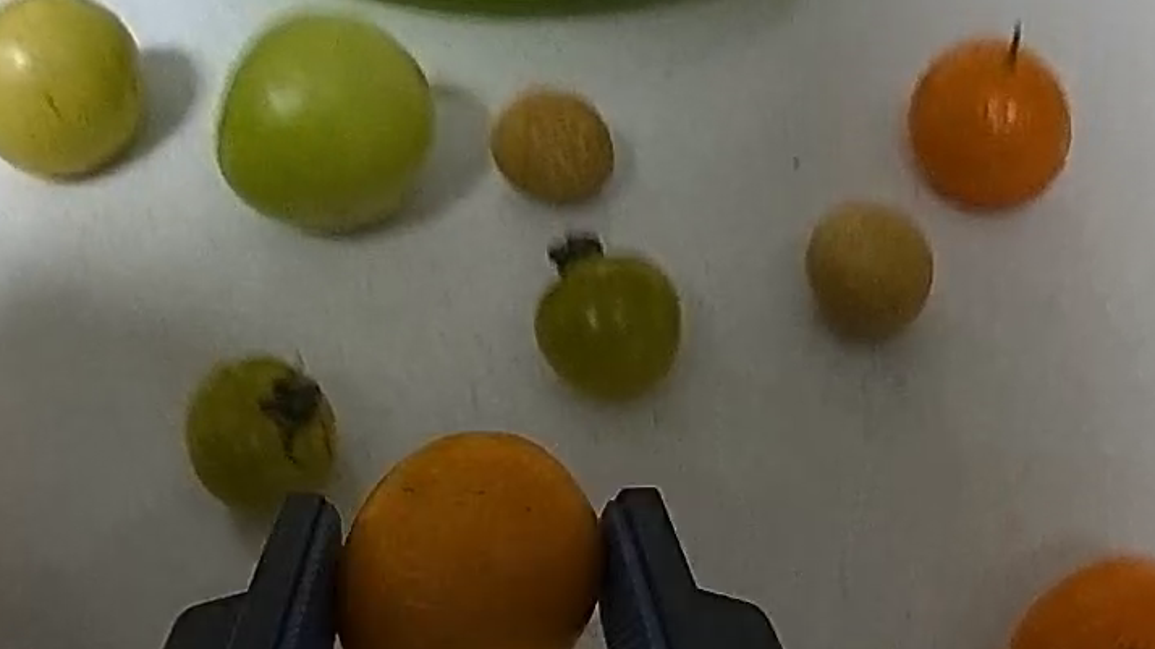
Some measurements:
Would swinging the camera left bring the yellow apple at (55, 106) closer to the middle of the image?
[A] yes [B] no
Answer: [A] yes
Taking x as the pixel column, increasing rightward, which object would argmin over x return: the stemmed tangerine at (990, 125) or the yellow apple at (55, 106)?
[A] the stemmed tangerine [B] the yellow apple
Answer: [B] the yellow apple
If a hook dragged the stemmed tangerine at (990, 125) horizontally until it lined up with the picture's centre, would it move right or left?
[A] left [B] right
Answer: [A] left
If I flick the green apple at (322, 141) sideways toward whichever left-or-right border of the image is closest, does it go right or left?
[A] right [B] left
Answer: [B] left
